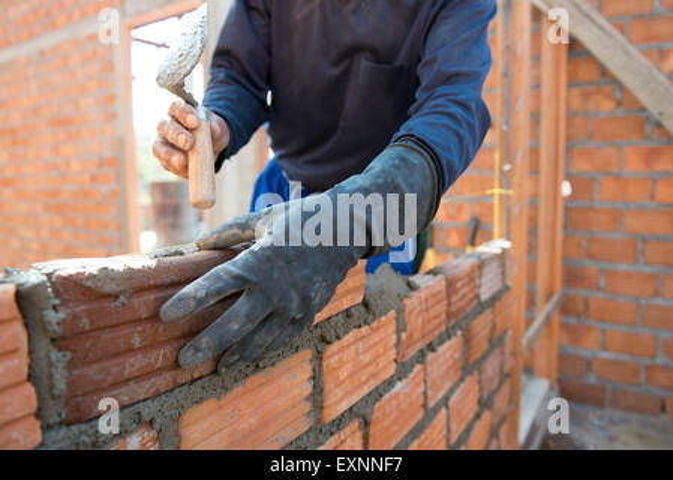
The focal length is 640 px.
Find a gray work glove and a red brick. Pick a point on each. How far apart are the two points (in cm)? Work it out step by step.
Gray work glove: pixel (299, 258), depth ≈ 57.3 cm
Red brick: pixel (254, 411), depth ≈ 62.6 cm
Offset in the image plane ≈ 15.9 cm
Depth offset = 62.6 - 57.3 = 5.3 cm
Distance = √(offset in the image plane² + depth offset²) = √(15.9² + 5.3²) = 16.8 cm
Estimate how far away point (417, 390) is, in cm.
91.3
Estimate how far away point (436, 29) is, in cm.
88.4
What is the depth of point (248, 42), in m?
0.983
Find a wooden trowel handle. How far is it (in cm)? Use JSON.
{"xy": [201, 165], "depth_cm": 67.1}
